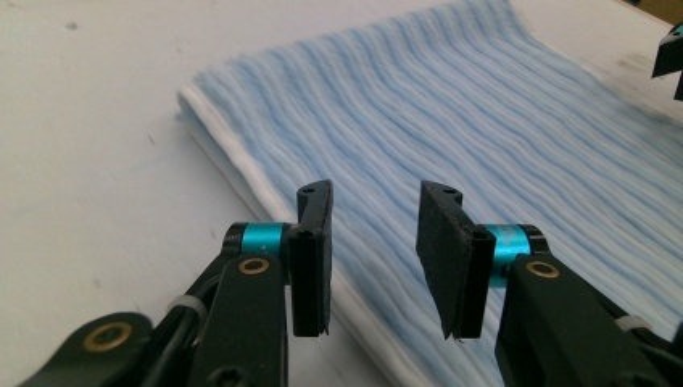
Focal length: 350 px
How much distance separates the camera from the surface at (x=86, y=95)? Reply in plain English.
I'd estimate 16.3 cm.

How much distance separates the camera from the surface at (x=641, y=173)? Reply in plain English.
I'd estimate 20.9 cm.

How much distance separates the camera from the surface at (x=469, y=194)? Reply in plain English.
I'd estimate 17.0 cm.

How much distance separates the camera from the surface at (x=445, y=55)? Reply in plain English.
I'd estimate 23.8 cm.

